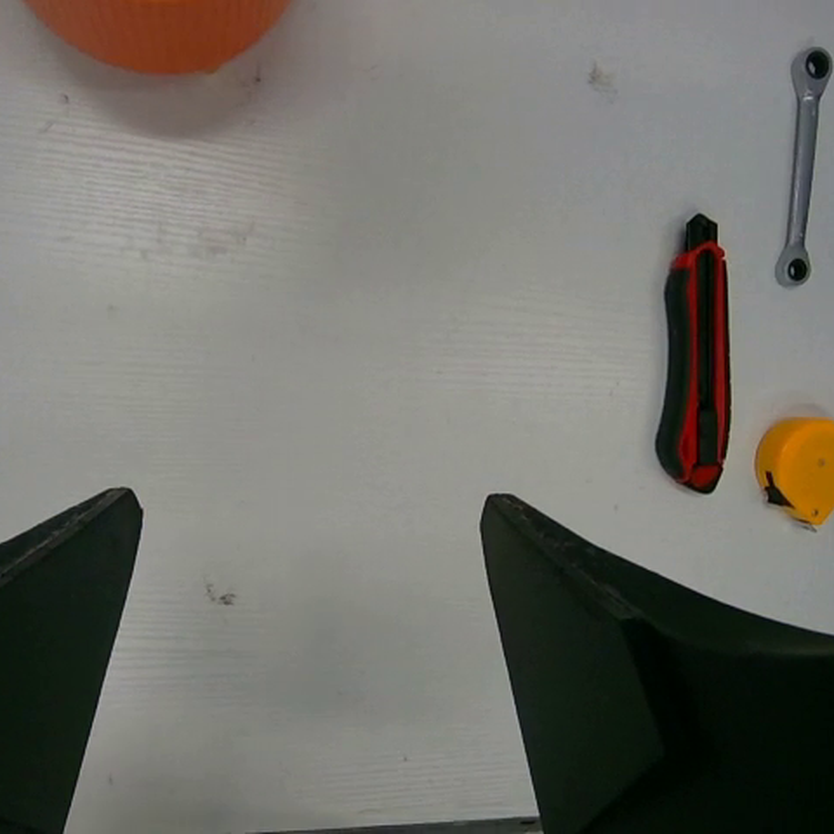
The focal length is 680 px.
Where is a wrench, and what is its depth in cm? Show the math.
Pixel: (812, 70)
Edge pixels: (795, 286), (813, 47)
Size in the image = √((813 − 795)² + (286 − 47)²) = 240 px
Real size ≈ 13.9 cm
Depth = focal length × real size ÷ size in the image = 680 × 13.9 ÷ 240 = 39.4 cm
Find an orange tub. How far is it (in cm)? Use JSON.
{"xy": [146, 35], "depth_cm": 28.1}
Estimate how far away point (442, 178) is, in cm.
36.8
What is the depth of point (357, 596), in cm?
37.9
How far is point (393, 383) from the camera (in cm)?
37.3
